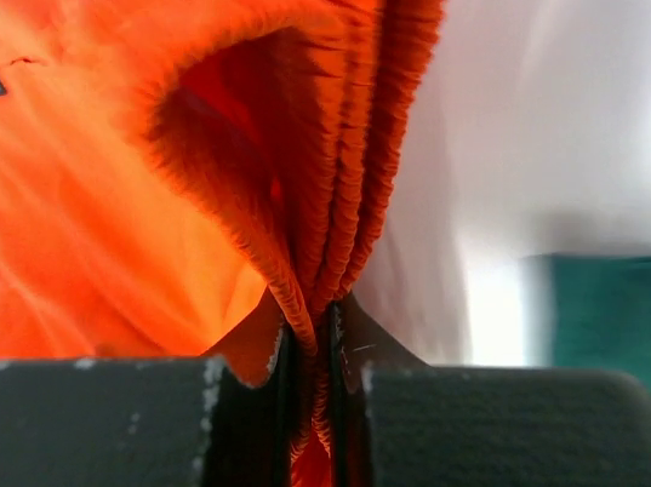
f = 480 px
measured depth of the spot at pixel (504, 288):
16.8 cm
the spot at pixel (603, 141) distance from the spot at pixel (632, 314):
5.3 cm
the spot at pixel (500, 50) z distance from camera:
13.8 cm
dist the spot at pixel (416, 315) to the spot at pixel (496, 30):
11.0 cm
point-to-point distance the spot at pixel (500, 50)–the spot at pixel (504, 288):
8.1 cm
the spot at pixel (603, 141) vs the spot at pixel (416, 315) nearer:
the spot at pixel (603, 141)
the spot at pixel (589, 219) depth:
14.3 cm
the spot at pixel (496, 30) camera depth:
13.7 cm
